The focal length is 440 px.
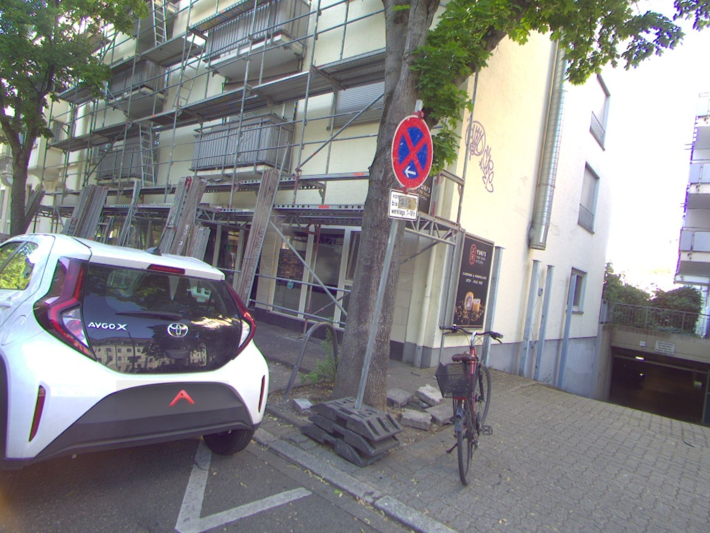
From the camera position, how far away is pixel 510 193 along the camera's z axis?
908 cm

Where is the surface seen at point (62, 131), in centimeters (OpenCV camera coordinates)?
(-1393, -619, 2159)

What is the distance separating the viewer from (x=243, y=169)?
1019cm

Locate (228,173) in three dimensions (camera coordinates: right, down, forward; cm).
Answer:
(-298, -212, 1058)

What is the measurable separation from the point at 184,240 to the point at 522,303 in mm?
7612

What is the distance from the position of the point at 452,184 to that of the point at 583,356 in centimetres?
1083

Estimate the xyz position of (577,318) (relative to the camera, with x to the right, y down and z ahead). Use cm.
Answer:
(717, 162, 1385)

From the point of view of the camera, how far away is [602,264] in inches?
624

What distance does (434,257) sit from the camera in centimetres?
740

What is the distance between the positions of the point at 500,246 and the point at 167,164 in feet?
35.3

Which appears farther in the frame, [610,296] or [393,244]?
[610,296]

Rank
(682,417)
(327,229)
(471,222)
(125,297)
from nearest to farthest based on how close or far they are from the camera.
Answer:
(125,297)
(471,222)
(327,229)
(682,417)

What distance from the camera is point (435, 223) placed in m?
6.18

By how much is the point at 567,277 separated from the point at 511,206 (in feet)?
15.9

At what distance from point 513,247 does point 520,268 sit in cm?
70

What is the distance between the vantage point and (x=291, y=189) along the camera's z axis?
9.42 m

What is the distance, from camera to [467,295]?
24.5 ft

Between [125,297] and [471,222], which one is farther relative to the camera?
[471,222]

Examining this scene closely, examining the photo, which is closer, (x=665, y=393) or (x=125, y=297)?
(x=125, y=297)

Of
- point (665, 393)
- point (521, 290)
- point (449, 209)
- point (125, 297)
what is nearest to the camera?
point (125, 297)

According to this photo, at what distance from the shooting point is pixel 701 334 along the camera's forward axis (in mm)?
21211

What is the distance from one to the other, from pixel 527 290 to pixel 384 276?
6.83m

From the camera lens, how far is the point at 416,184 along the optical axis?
3.91m
